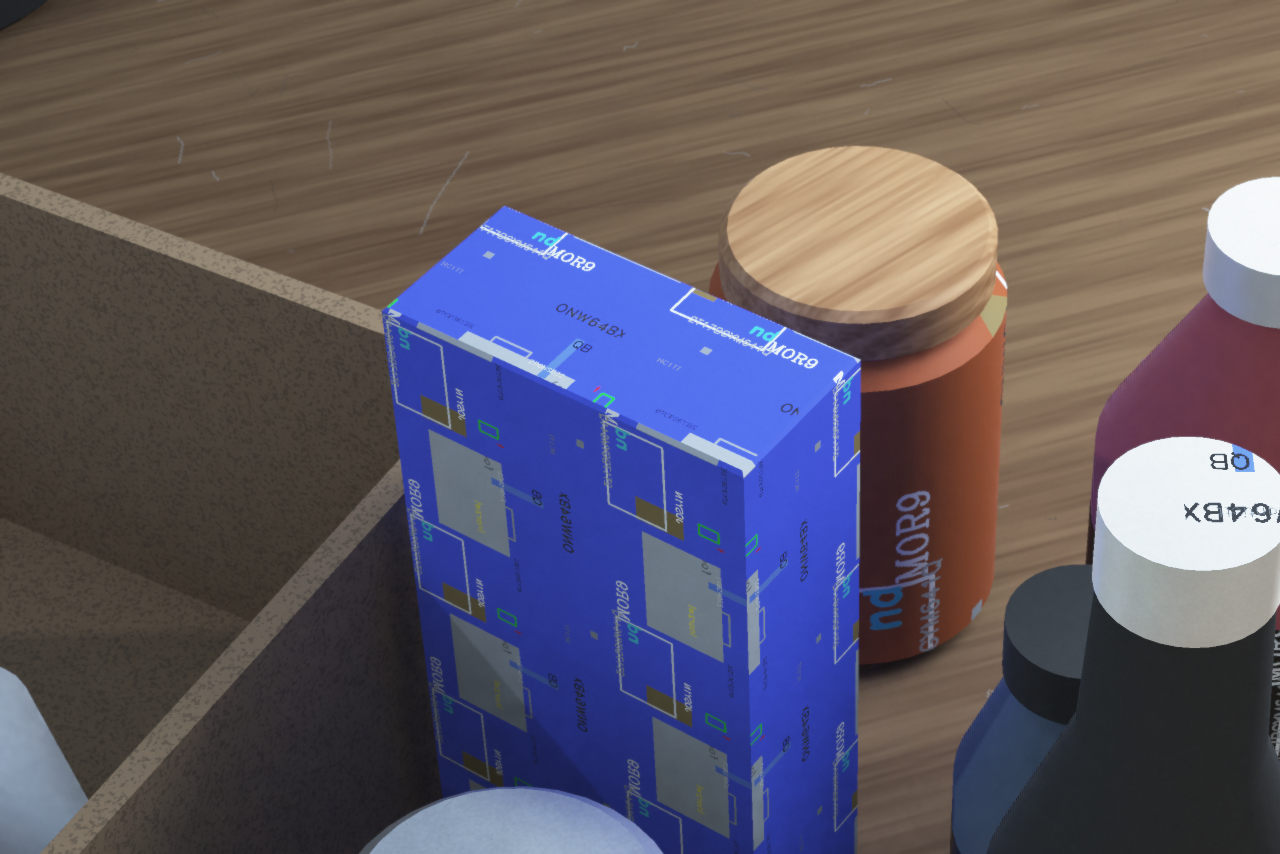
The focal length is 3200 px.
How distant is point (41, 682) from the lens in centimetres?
79.3

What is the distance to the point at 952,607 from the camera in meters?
0.780

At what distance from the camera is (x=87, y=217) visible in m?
0.741

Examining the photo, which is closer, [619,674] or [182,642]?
[619,674]

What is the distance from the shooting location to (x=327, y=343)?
0.718 m

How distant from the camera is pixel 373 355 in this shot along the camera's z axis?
0.712 metres

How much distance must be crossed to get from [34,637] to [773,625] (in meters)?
0.263

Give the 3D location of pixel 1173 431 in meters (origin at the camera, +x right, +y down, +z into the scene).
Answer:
(0.105, 0.001, 0.629)

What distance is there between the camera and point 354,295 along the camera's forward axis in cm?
90.3

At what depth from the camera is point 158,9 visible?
3.318 ft

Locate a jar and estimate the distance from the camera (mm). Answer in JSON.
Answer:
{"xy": [924, 352], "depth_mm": 725}

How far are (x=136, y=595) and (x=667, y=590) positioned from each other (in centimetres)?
24.4

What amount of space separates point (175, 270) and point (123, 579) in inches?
4.65

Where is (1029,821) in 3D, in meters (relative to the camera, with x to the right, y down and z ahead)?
(0.066, 0.067, 0.546)

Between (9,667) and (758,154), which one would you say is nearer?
(9,667)

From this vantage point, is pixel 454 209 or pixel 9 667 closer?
pixel 9 667

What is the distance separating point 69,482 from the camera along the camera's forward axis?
810 millimetres

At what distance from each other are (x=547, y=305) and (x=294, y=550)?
0.185 m
